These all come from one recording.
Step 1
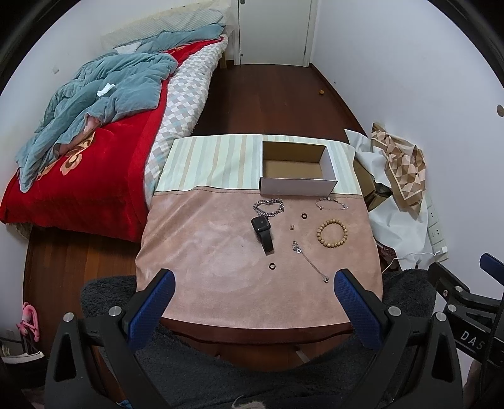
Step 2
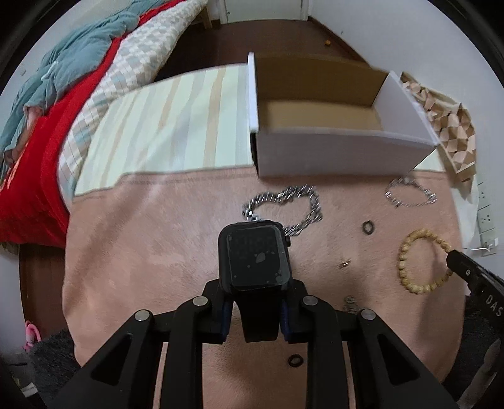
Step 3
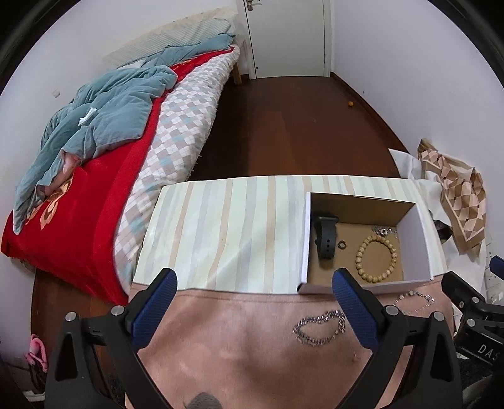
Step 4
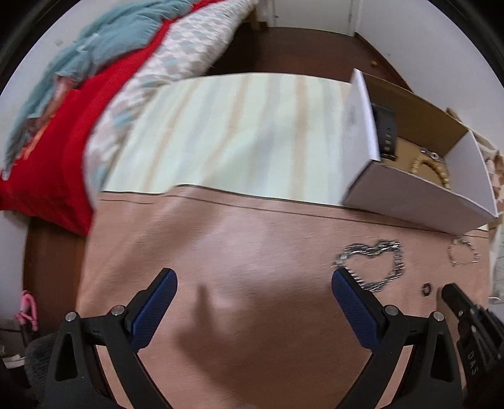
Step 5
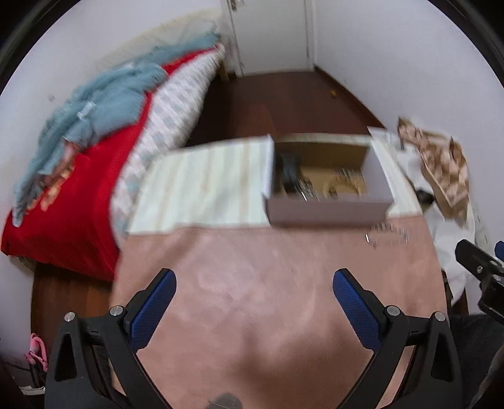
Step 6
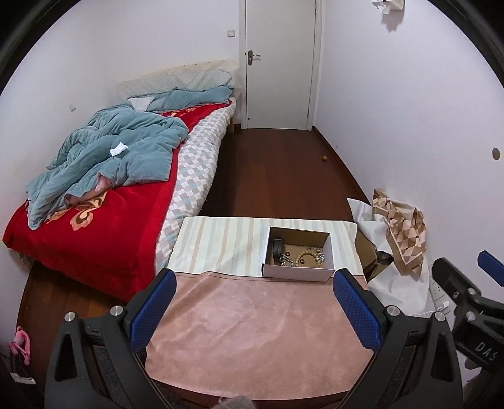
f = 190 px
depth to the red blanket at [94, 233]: 19.6 inches
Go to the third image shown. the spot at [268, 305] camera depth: 9.4 inches
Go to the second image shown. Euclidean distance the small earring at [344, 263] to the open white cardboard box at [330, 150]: 4.0 inches
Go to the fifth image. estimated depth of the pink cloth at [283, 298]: 9.2 inches
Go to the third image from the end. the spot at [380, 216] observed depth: 6.0 inches
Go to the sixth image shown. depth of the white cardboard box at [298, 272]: 17.7 inches
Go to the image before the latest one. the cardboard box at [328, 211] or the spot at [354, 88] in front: the cardboard box at [328, 211]
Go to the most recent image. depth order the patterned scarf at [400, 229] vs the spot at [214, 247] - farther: the patterned scarf at [400, 229]
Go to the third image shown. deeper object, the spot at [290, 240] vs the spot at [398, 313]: the spot at [290, 240]
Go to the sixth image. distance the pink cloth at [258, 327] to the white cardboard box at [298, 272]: 6.5 inches
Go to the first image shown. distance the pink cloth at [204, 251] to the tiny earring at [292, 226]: 7.9 inches
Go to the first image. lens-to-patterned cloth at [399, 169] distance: 29.1 inches
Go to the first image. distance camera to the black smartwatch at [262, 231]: 15.1 inches
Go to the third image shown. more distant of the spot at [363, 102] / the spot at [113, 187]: the spot at [363, 102]
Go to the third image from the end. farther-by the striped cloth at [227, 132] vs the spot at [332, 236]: 1.8 inches
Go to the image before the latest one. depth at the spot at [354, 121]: 44.6 inches
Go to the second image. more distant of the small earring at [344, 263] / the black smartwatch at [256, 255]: the small earring
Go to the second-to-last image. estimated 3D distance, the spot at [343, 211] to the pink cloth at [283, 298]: 5.5 inches
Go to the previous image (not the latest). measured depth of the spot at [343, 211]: 9.4 inches
